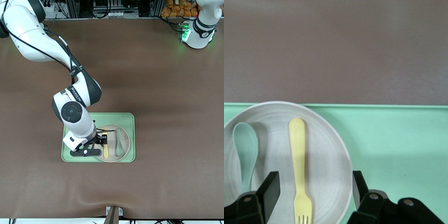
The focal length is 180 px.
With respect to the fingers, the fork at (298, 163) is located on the left.
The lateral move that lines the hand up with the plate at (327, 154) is 1 centimetre to the right.
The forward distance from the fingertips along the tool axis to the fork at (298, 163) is 8 centimetres.
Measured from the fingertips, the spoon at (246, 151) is 13 centimetres away.
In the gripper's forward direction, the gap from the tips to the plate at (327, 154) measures 9 centimetres.
